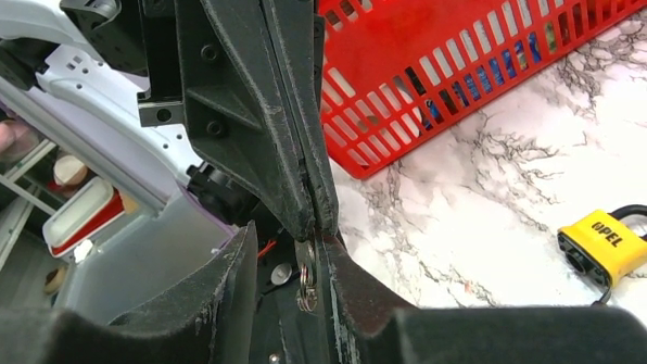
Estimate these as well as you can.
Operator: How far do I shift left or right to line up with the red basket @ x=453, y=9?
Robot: right by 14.9 cm
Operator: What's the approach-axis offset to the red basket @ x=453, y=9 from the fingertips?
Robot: 29.4 cm
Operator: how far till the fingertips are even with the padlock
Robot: 7.1 cm
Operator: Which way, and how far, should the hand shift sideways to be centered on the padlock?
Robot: right by 21.6 cm
